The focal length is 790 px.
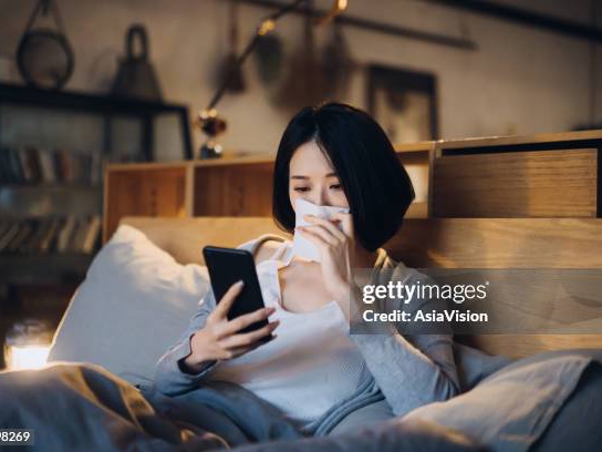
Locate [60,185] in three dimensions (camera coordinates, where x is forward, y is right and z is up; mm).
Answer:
(3665, -1125, 189)

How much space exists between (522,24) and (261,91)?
2344mm

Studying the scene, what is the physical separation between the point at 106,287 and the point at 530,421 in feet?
4.01

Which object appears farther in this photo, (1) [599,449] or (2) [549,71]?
(2) [549,71]

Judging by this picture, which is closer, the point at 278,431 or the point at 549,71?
the point at 278,431

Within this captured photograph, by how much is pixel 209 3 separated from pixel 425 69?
5.30ft

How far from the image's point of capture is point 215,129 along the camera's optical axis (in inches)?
114

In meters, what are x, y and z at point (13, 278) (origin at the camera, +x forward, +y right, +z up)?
(3.36, -1.23, -0.23)

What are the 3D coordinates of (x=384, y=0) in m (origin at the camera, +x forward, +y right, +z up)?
(5.08, 0.54, 1.45)

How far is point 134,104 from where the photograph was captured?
3783mm

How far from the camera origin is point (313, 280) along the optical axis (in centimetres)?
148

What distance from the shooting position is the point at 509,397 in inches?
42.7

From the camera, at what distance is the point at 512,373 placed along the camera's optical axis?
46.1 inches

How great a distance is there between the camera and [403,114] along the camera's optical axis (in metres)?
5.10

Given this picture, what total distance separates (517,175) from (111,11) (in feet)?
9.96

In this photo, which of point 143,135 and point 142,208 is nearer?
point 142,208

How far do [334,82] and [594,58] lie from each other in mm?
2622

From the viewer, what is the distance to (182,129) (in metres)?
4.02

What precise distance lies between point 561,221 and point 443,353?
0.35 meters

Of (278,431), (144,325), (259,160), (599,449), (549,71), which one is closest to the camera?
(599,449)

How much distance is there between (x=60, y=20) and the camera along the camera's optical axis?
12.8 ft

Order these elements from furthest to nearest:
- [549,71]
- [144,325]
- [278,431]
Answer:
1. [549,71]
2. [144,325]
3. [278,431]

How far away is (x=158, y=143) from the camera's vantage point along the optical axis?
4.16 meters
